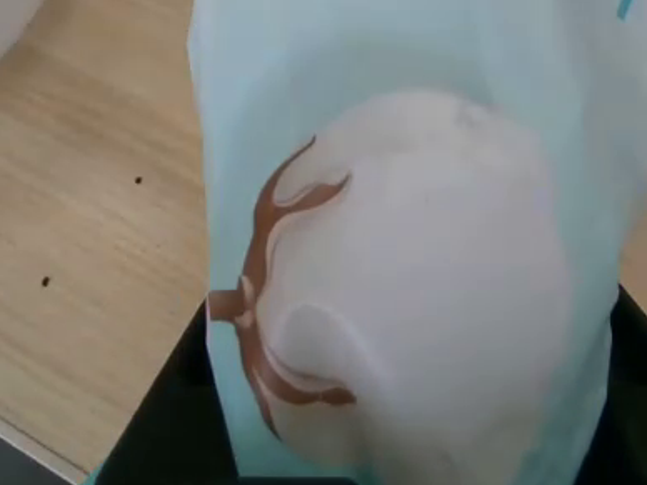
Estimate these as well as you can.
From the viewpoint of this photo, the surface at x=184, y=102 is 264 millimeters away.
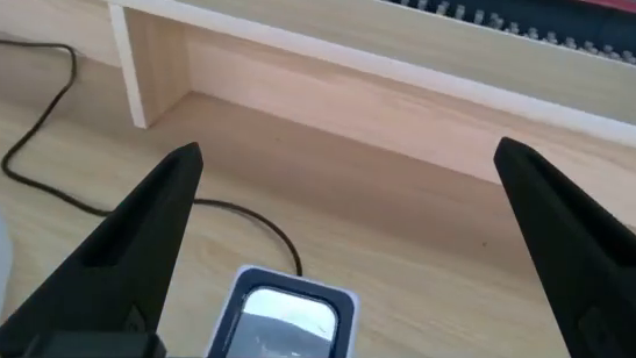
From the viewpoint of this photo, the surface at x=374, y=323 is 361 millimeters away.
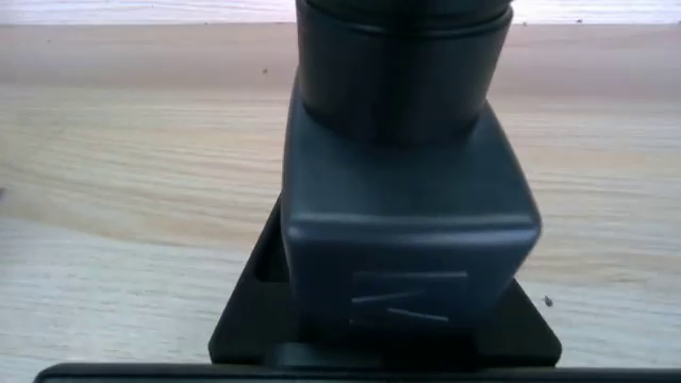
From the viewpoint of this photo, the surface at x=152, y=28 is 416 millimeters away.
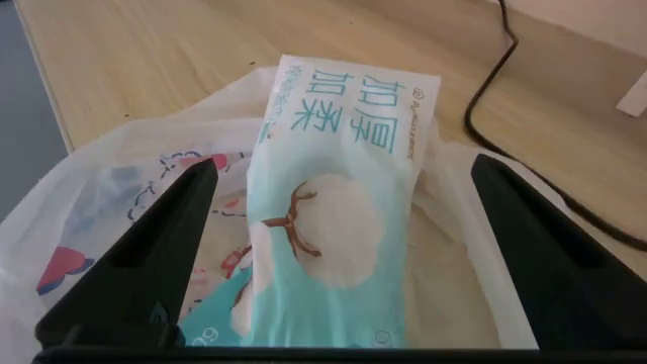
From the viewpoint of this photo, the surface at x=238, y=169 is 236 millimeters away.
